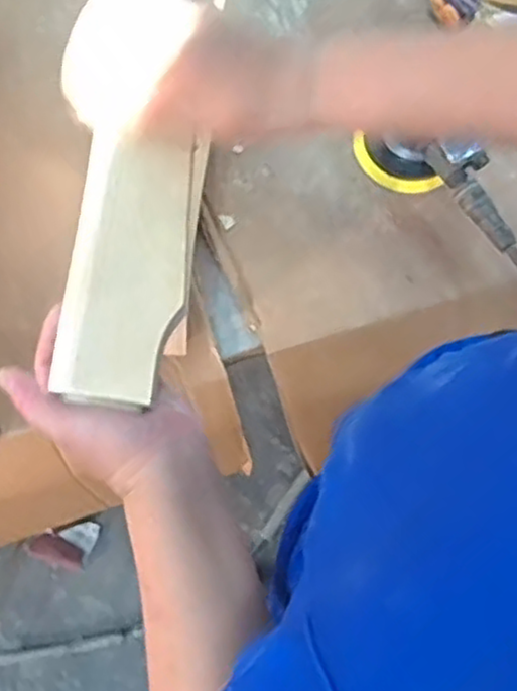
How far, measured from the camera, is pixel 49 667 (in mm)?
1318

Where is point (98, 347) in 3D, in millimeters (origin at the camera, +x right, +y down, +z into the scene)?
(-92, 1, 419)

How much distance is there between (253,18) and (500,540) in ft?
2.493

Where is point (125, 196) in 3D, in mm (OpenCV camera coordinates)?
(-81, -90, 438)

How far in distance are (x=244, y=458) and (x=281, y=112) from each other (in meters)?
0.545

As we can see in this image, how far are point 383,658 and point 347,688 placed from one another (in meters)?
0.014

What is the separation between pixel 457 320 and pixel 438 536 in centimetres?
55.5

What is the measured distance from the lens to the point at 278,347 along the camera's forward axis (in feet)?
2.450

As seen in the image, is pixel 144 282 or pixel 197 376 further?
pixel 197 376

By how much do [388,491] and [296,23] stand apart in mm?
719

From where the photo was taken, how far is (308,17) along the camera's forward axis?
2.841 ft

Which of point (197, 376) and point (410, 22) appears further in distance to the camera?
point (410, 22)

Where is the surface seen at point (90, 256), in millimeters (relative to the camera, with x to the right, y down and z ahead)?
(-100, -53, 428)

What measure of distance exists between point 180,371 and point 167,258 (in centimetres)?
32.0

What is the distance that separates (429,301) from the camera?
77.8 centimetres

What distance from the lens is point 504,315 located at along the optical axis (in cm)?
77.4

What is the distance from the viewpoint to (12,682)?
4.272 ft

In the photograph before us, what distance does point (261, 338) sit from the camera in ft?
2.471

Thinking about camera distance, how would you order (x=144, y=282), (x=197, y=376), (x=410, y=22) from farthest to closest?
(x=410, y=22), (x=197, y=376), (x=144, y=282)

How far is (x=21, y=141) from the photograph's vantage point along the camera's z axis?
0.791 m

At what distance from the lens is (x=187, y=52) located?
43.8 centimetres

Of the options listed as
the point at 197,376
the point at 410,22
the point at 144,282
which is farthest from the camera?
the point at 410,22
